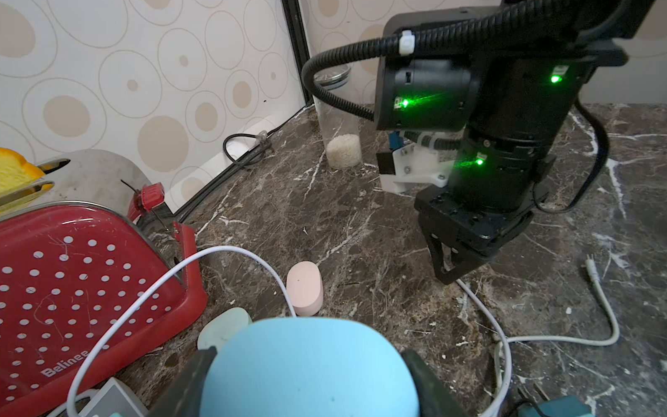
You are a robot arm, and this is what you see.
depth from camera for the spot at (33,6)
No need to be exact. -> Looks like 33 cm.
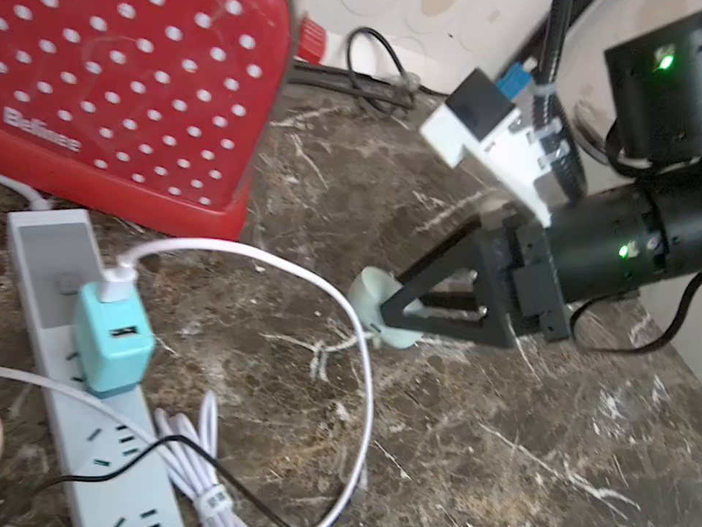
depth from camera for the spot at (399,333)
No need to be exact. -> Looks like 34 cm.
